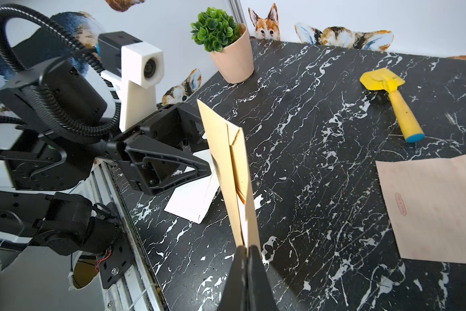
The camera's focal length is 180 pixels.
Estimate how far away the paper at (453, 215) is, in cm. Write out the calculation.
Real size ≈ 14.0 cm
Opposite edges: (446, 158), (459, 262)
Size in pixels = √((459 - 446)² + (262 - 158)²) = 105 px
Depth = focal length · real size / size in pixels = 180 · 14.0 / 105 = 24.0 cm
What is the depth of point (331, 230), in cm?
28.7
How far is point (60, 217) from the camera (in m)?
0.31
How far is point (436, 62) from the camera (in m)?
0.39
